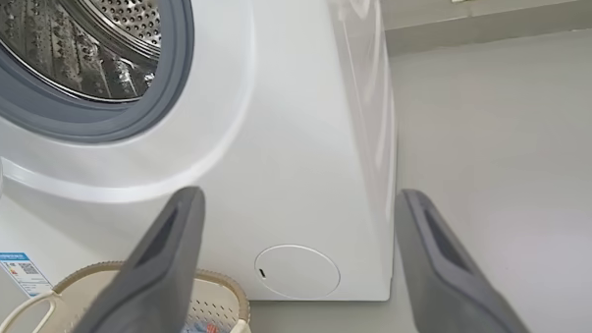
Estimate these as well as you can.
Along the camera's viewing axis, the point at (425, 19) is 1117mm out.
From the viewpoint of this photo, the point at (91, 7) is 774mm away.
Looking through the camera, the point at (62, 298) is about 609mm away.
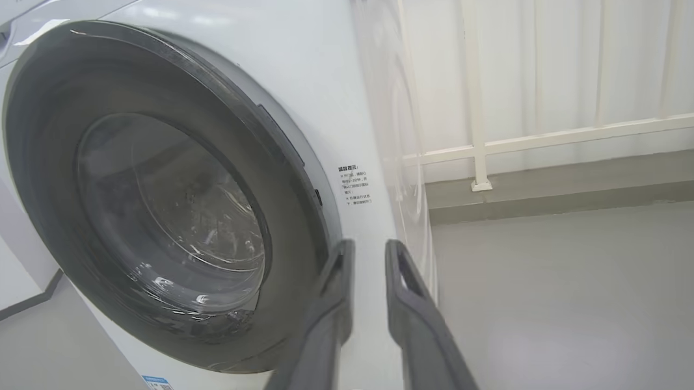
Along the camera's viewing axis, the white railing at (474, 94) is 1018mm out.
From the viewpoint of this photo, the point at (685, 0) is 800mm away.
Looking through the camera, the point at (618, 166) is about 1076mm away.
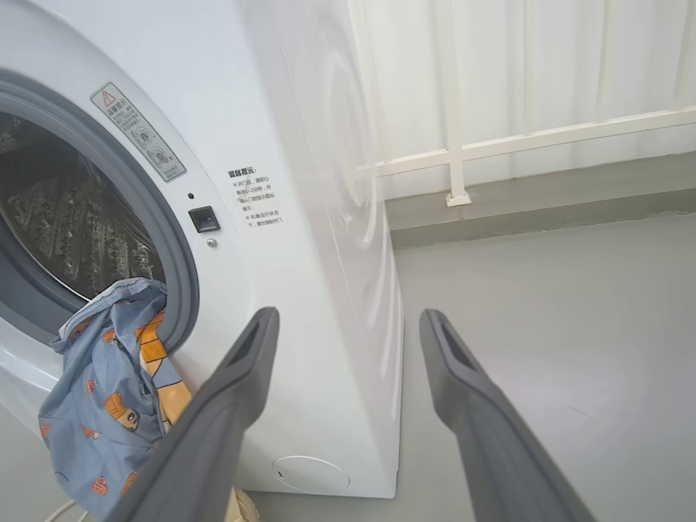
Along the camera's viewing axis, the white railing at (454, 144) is 999mm out.
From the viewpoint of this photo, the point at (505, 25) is 886mm away.
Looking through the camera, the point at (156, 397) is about 383mm away.
